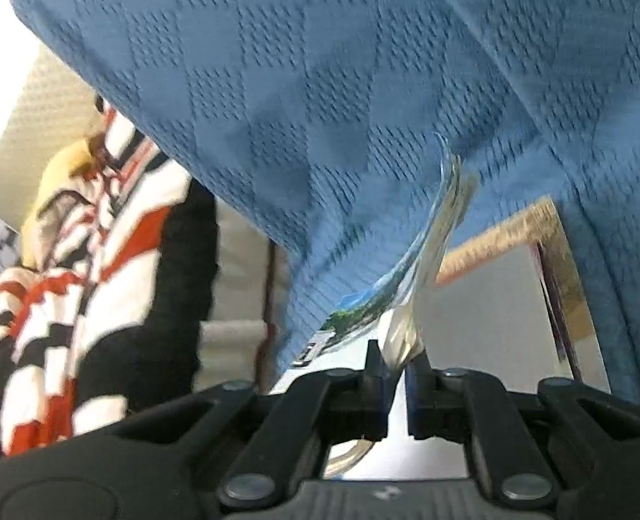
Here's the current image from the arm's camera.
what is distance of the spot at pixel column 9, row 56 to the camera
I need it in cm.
144.1 cm from the camera.

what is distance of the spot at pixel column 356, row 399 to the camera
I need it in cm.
9.6 cm from the camera.

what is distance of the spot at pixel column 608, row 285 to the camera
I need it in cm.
29.5 cm from the camera.

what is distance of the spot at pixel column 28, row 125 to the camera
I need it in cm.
158.2 cm from the camera.

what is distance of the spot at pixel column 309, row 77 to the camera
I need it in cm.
42.2 cm from the camera.

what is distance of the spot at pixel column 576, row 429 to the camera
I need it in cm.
6.4 cm from the camera.

